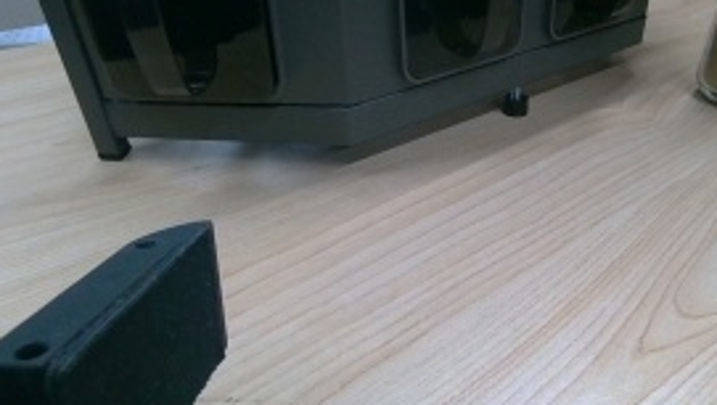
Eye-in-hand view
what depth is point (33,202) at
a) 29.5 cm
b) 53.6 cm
a)
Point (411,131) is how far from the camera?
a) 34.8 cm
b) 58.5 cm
a)
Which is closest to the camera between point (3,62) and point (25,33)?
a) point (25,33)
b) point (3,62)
b)
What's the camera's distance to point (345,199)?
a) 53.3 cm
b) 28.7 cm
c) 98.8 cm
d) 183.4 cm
b)
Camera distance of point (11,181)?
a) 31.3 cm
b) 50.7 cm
a)
